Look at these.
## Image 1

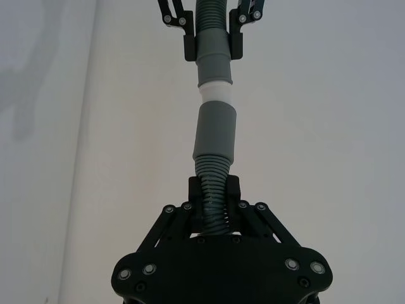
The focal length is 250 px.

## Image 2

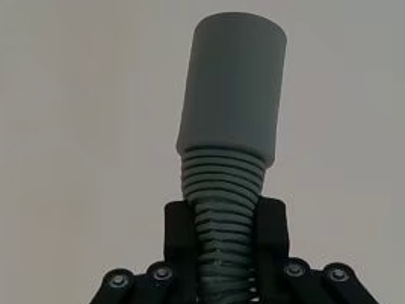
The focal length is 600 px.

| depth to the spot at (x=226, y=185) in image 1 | 15.7cm |
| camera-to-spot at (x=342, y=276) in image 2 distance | 14.9cm |
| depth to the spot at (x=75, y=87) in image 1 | 32.0cm |
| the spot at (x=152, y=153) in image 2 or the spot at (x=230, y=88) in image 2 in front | the spot at (x=230, y=88) in image 2 |
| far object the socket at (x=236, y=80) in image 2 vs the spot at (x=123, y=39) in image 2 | the spot at (x=123, y=39) in image 2 |
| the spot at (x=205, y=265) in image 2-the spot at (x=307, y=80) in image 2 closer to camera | the spot at (x=205, y=265) in image 2 |
